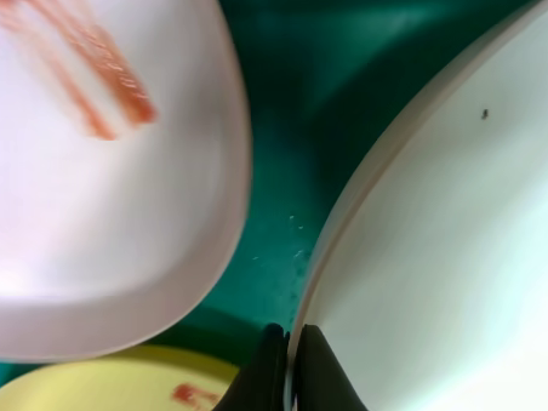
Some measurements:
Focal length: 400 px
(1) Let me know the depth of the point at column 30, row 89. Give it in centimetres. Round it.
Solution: 13 centimetres
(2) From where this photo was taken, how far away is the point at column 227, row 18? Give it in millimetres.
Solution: 120 millimetres
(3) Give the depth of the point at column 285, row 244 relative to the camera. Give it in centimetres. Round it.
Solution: 15 centimetres
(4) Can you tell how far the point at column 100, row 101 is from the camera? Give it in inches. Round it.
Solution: 5 inches
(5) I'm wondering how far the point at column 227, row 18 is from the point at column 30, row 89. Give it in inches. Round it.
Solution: 3 inches
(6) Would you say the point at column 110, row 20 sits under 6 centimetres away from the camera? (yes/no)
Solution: no
